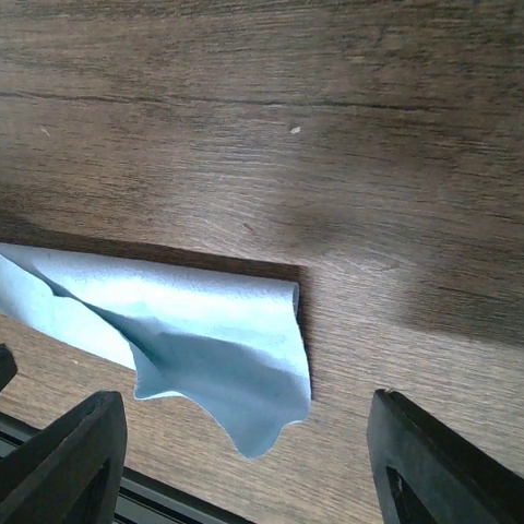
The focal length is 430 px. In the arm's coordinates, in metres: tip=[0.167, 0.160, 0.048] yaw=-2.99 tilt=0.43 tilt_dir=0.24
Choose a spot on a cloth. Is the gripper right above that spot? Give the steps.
Cloth: pixel (177, 329)
Going straight down, the gripper lands at: (296, 333)
Error right in the image ≈ -0.042 m
Error up in the image ≈ -0.012 m
Image right, in the arm's axes = (cos(yaw), sin(yaw)) = (cos(-2.99), sin(-2.99)) = (-0.989, -0.151)
Image up, in the arm's axes = (-sin(yaw), cos(yaw)) = (0.151, -0.989)
Move = error right × image right + error up × image up = -0.042 × (-0.989, -0.151) + (-0.012) × (0.151, -0.989) = (0.040, 0.018) m
Target = tip + move = (0.167, 0.160) + (0.040, 0.018) = (0.207, 0.178) m
Length of the move = √(0.040² + 0.018²) = 0.044 m
Lined up (within 0.02 m)? 0.044 ≥ 0.02, so no
